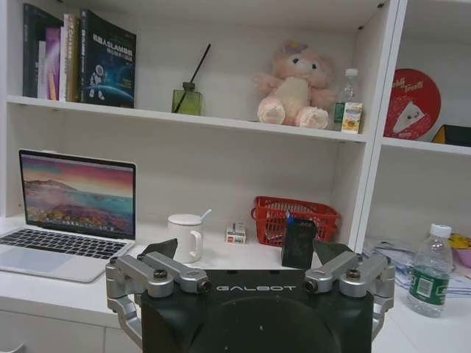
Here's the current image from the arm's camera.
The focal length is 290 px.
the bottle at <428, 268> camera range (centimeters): 53.2
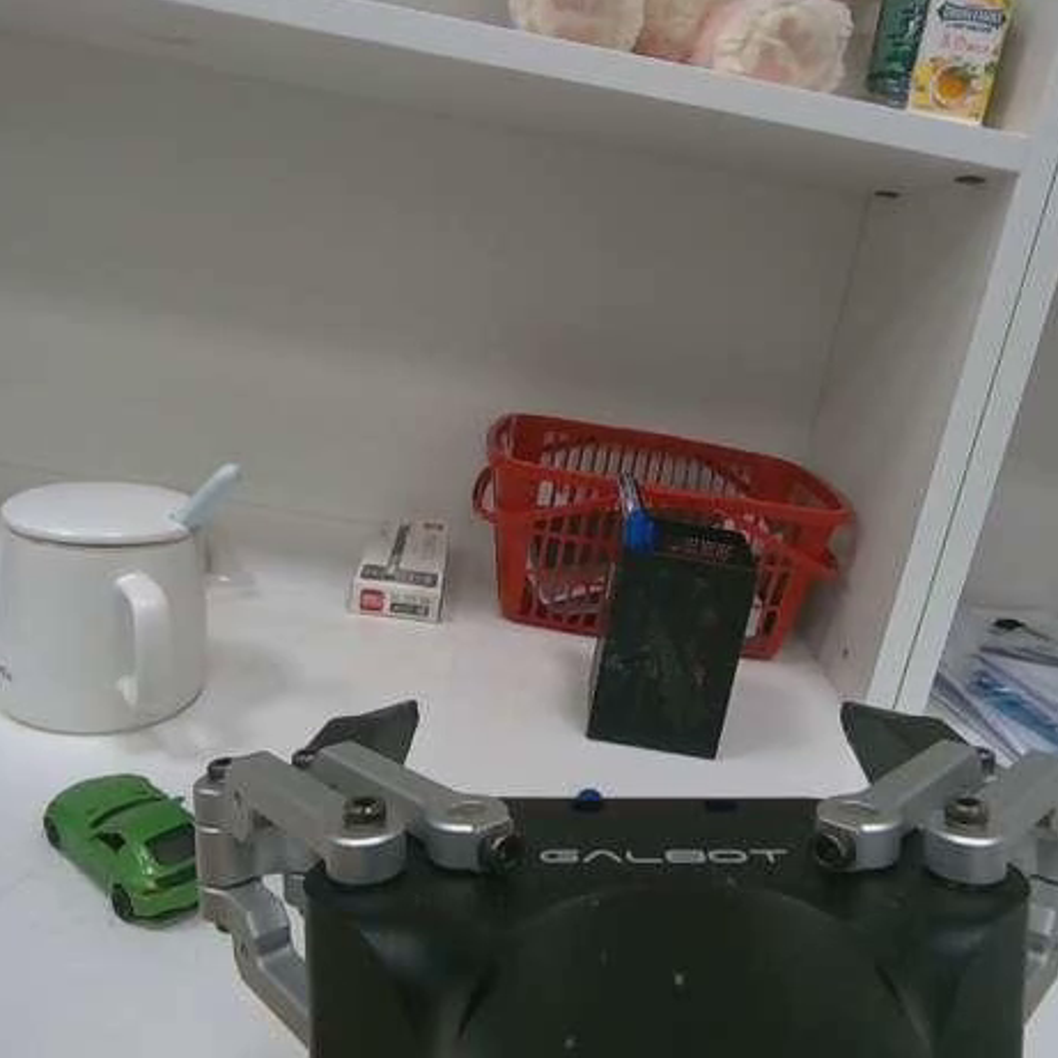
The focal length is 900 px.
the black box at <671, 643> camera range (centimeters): 45.1
